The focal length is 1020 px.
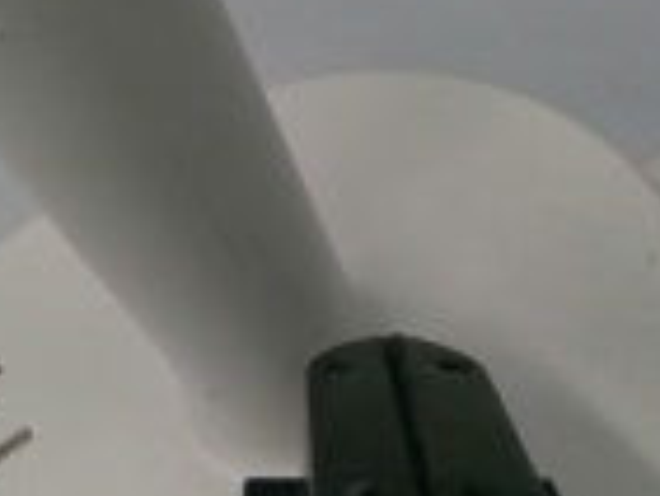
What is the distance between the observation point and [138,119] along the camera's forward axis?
0.255 feet

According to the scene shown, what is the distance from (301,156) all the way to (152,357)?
0.04 metres

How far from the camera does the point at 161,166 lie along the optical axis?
0.269 feet

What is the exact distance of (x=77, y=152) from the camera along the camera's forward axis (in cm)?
7.8

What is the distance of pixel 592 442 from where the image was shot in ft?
0.37

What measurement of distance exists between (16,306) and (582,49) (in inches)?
4.30

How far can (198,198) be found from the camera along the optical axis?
86 mm

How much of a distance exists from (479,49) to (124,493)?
4.41 inches

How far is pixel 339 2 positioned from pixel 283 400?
0.14 metres

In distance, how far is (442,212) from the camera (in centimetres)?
13.6

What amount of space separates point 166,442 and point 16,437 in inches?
0.89

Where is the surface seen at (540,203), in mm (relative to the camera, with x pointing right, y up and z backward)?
(27, 5, -133)

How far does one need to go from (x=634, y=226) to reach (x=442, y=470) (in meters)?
0.06

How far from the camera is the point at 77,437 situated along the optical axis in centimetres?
13.0

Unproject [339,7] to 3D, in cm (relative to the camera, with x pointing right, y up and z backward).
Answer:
(0.2, 4.9, -21.3)

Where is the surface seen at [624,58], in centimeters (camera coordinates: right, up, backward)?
(5.1, 3.3, -18.5)

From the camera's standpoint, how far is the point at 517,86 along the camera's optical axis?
0.616 feet

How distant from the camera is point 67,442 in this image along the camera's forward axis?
0.428 feet
